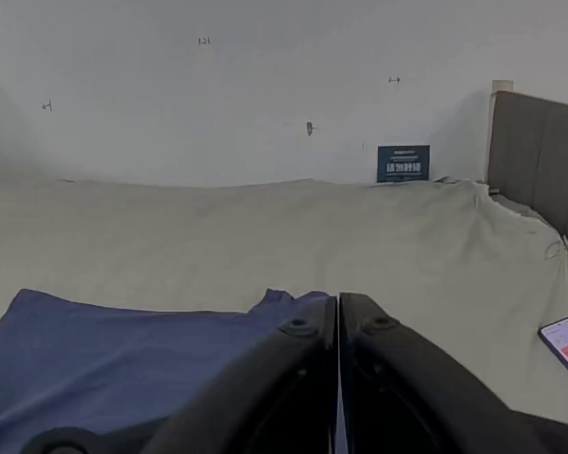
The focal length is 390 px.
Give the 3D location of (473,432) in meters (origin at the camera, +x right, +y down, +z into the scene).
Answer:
(0.029, 0.036, 0.055)

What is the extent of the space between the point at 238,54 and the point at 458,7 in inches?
28.92

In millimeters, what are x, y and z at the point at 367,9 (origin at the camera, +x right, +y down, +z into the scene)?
(248, -664, 1039)

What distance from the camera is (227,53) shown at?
113.2cm

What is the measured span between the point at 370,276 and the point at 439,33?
841 mm

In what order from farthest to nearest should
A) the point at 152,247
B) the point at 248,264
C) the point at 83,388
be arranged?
1. the point at 152,247
2. the point at 248,264
3. the point at 83,388

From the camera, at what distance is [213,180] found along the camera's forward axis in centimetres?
130.5

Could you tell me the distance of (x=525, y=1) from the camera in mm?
964

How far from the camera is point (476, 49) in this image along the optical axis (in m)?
1.056

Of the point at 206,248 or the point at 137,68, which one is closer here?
the point at 206,248

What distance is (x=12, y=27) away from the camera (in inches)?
44.93

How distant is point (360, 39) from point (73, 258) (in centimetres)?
99.9

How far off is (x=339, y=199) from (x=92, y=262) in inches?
25.93

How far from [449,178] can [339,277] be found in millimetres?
676

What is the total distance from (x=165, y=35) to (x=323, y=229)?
807mm

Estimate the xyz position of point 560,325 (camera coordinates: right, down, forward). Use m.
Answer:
(0.410, 0.178, 0.493)

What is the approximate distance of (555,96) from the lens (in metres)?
1.091

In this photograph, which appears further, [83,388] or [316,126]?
[316,126]

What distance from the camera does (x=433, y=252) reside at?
754 millimetres

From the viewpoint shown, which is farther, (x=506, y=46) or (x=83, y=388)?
(x=506, y=46)

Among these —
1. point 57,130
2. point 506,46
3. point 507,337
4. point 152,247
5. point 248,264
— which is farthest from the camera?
point 57,130

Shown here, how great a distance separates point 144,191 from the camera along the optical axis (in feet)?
3.916

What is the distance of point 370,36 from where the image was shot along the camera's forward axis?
107.5 centimetres
